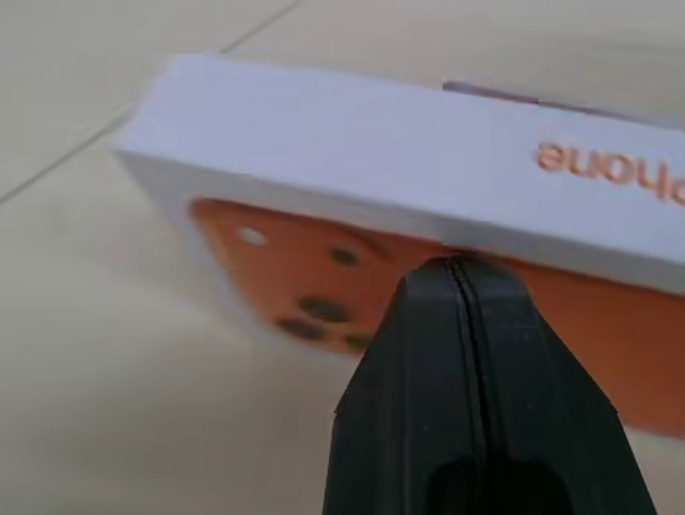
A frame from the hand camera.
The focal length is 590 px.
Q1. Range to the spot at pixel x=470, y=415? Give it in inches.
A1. Maybe 2.4 in.

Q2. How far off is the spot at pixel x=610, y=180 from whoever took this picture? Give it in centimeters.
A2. About 9.4 cm.

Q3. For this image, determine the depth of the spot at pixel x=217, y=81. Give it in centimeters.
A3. 12.0 cm, roughly.

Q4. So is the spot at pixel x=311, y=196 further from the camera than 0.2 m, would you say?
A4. no

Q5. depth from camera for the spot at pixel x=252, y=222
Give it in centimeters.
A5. The spot at pixel x=252, y=222 sits about 12.6 cm away.

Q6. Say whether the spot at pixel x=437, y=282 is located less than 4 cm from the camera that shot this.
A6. no

